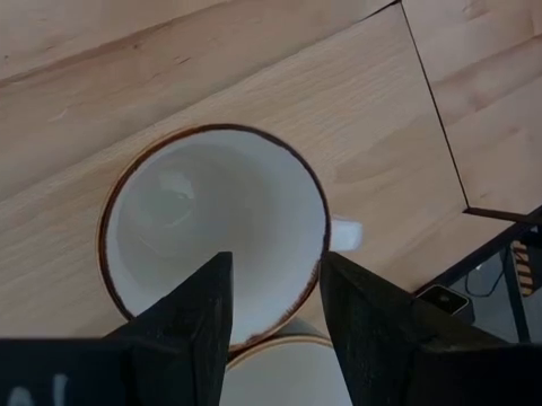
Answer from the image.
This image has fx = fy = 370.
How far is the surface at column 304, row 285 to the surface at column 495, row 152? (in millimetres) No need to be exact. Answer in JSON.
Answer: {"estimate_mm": 377}
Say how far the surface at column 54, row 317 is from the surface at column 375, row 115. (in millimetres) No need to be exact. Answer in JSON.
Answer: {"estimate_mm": 285}
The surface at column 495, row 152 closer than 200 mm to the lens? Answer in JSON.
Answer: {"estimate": false}
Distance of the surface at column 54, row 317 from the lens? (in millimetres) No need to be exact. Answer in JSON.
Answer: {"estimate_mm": 233}
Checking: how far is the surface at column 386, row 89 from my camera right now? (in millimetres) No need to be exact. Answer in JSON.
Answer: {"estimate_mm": 311}
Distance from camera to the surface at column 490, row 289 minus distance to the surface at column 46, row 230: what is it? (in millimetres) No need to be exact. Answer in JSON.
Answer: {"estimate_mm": 1570}
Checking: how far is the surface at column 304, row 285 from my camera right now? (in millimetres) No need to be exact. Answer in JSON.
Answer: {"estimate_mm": 160}
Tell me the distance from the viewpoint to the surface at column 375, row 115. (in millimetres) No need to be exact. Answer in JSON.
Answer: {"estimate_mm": 310}
